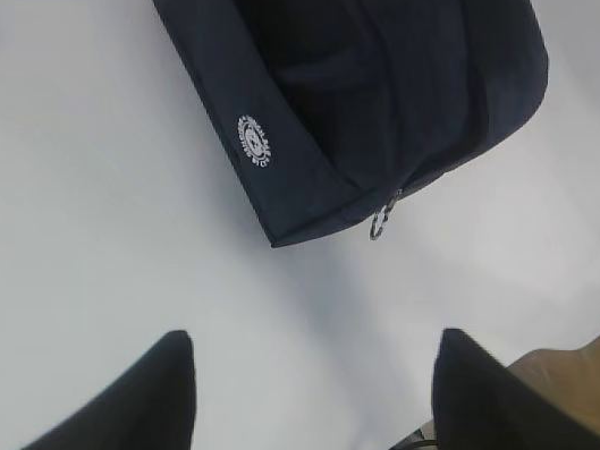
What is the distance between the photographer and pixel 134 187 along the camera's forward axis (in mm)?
385

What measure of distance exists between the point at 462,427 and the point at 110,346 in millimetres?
304

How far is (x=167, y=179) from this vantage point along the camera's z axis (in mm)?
394

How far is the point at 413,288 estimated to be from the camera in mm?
450

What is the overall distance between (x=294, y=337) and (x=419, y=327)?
4.19 inches

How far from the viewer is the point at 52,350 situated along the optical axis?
350 mm

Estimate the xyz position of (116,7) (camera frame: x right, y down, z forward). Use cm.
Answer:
(-13.2, -15.6, 40.5)

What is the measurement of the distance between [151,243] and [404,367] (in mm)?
215

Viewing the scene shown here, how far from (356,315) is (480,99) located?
20.8cm

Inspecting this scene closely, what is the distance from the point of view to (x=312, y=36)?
0.270 metres

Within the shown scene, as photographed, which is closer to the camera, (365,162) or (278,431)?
(365,162)

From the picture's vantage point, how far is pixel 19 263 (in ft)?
1.156

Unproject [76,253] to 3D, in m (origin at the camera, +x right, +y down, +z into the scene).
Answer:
(-0.145, 0.018, 0.365)

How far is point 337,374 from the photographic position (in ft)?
1.362

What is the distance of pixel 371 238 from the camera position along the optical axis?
0.443 m

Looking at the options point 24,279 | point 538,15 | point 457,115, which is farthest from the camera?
point 538,15

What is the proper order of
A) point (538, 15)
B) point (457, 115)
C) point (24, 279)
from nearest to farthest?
point (457, 115) < point (24, 279) < point (538, 15)

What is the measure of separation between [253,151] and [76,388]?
0.185 meters

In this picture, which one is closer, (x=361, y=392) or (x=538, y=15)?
(x=361, y=392)

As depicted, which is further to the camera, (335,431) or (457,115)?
(335,431)

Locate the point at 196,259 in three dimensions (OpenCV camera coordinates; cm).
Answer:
(-7.2, 2.4, 39.2)

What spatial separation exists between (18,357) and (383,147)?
9.92 inches

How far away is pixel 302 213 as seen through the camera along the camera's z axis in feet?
1.157
